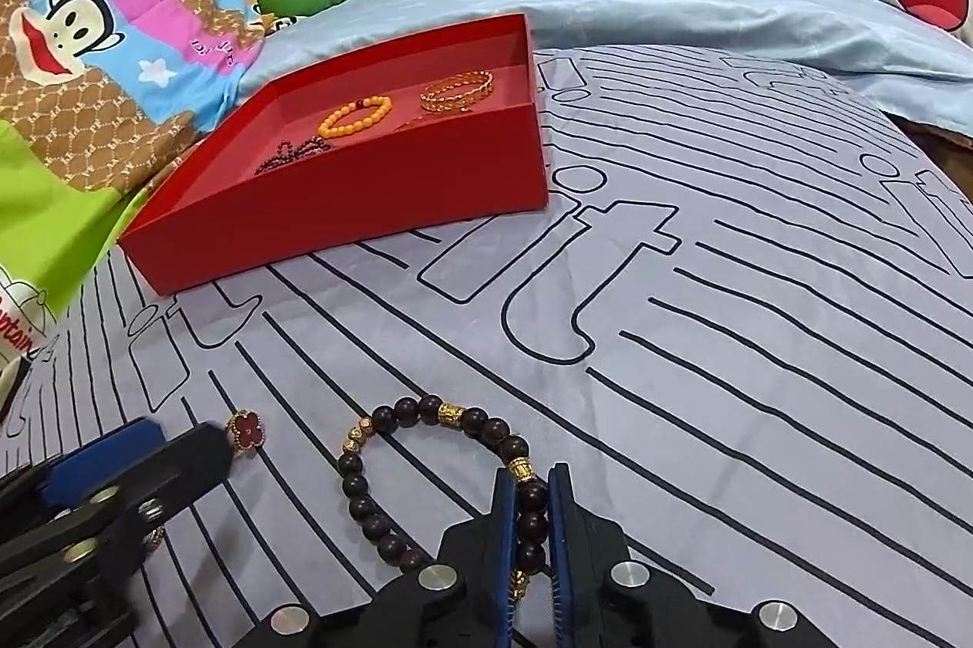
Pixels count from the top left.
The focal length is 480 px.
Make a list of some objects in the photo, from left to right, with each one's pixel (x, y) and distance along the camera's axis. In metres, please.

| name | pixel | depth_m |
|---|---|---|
| red box | [212, 218] | 0.185 |
| black bracelet | [285, 153] | 0.278 |
| gold bracelet | [434, 99] | 0.295 |
| black bracelet | [532, 524] | 0.113 |

